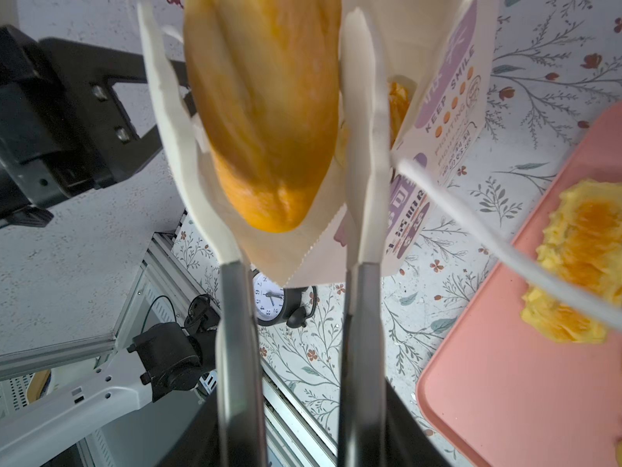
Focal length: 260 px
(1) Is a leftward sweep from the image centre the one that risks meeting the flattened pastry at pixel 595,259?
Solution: no
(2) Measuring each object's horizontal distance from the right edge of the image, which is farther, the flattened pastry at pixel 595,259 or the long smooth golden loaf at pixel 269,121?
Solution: the long smooth golden loaf
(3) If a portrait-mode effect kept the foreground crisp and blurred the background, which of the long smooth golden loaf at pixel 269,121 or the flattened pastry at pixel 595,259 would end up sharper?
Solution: the long smooth golden loaf
